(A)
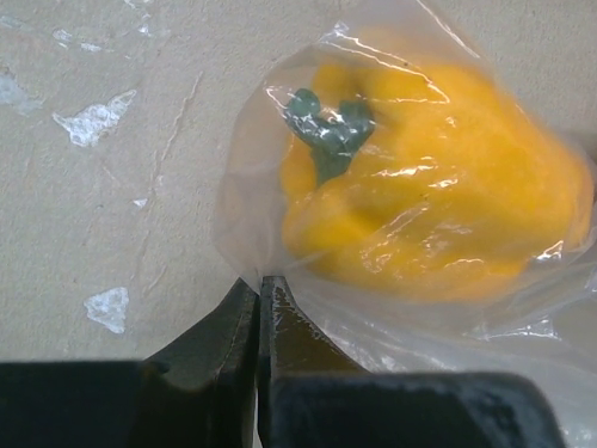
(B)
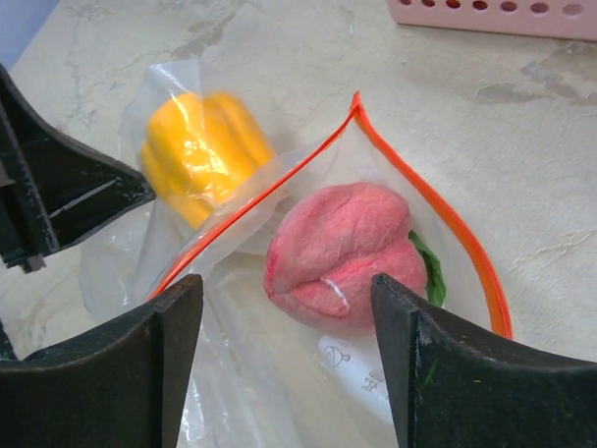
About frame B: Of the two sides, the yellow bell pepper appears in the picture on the left.
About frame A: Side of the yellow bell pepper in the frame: right.
